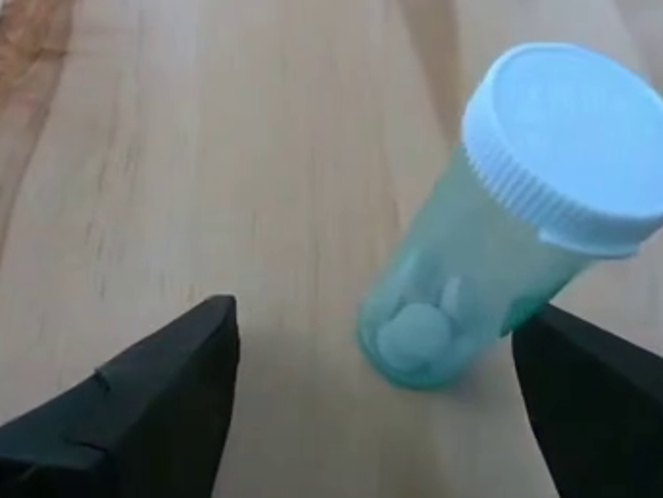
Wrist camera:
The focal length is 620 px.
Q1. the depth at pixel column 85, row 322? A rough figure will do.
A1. 0.12 m

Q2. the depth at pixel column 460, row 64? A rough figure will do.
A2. 0.18 m

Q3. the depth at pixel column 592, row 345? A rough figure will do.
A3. 0.09 m

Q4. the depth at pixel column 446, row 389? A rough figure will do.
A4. 0.13 m

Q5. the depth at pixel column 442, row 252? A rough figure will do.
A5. 0.09 m

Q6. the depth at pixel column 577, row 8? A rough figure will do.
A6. 0.21 m

